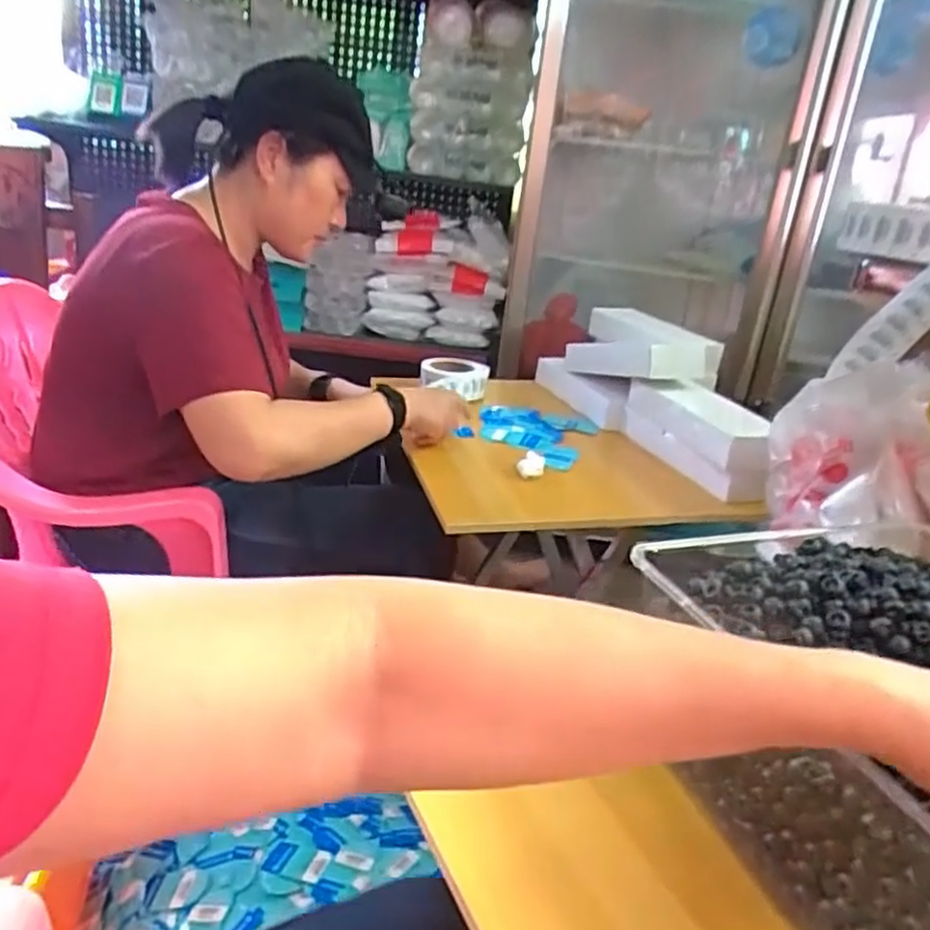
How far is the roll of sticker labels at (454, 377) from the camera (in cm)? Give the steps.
Endpoints: (420, 366), (486, 385)
Actual size ≈ 12.4 cm
Size in pixels = √((486 − 420)² + (385 − 366)²) = 69 px
Focal length ≈ 720 px
Distance = focal length × actual size / size in pixels = 720 × 12.4 / 69 = 129.4 cm
